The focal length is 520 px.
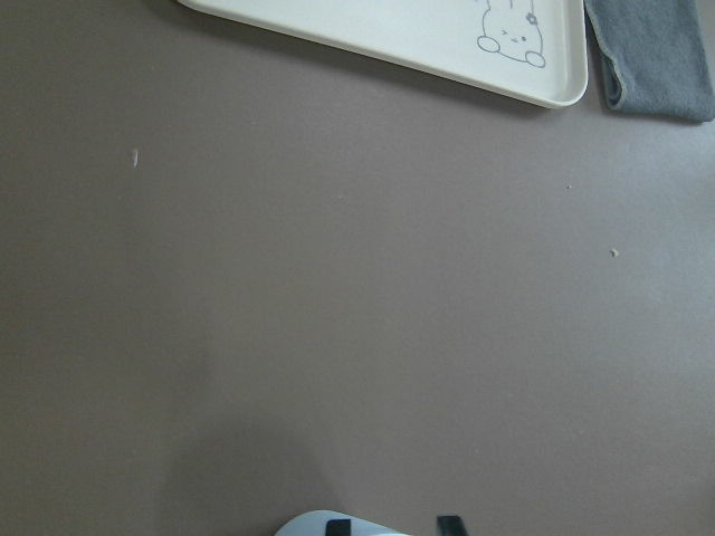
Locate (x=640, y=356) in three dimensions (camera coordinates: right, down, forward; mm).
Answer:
(201, 61, 369)

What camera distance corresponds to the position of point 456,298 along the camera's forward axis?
319 millimetres

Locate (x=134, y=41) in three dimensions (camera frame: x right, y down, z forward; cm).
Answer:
(-11.7, -12.0, 27.2)

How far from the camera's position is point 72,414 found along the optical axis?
23.1 cm

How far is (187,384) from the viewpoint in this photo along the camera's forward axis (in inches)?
9.91

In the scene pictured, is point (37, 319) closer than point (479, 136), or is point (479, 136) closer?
point (37, 319)

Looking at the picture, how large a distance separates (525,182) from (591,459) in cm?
18.8

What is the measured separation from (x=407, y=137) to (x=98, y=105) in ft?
0.570

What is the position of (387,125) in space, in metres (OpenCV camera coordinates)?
(0.018, -0.090, 0.322)

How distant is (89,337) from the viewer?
23.9 centimetres

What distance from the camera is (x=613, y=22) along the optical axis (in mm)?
413

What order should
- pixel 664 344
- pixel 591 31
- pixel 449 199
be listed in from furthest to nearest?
pixel 591 31
pixel 664 344
pixel 449 199

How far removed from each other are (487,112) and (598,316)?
0.161m

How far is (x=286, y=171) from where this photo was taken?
29.1cm

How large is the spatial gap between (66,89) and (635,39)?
1.359 feet

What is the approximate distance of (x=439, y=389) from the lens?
30.4 cm

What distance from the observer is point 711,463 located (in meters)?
0.377

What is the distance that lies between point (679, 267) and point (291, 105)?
31.9 cm

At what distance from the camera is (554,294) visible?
0.349 metres

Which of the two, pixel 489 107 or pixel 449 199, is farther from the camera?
pixel 489 107

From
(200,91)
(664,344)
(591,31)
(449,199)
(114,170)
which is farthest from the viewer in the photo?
(591,31)

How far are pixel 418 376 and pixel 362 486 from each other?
0.219ft

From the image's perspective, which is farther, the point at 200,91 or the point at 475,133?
the point at 475,133
